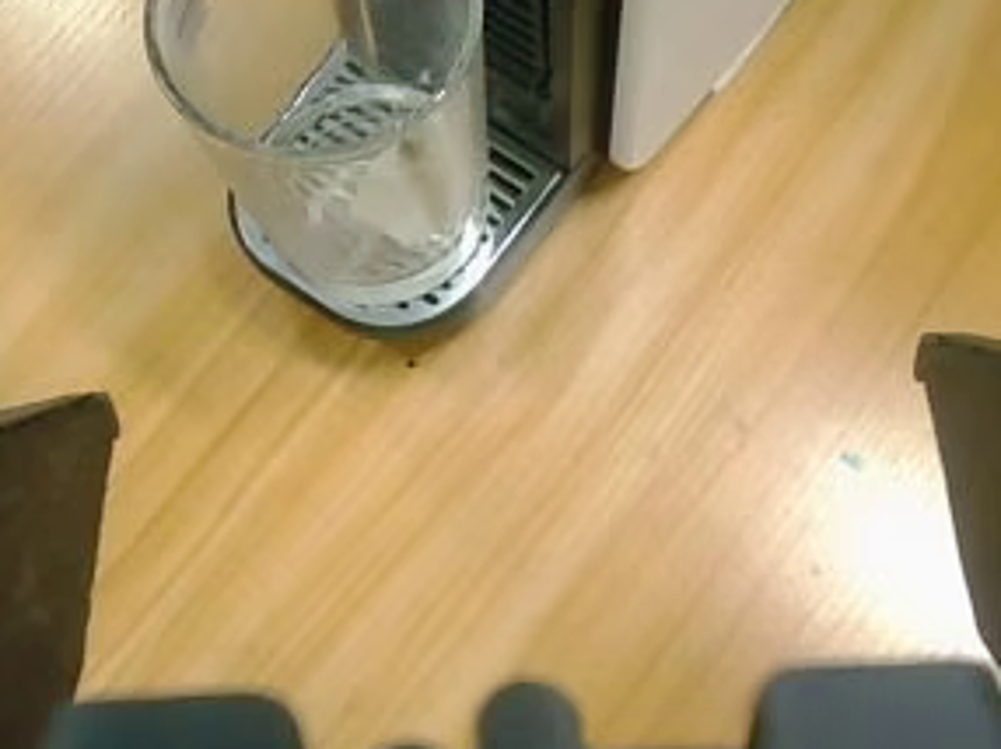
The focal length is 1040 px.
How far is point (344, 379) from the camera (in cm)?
31.5
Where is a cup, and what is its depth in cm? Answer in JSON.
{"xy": [313, 15], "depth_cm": 27.0}
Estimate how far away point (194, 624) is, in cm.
29.8
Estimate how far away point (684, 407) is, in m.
0.31
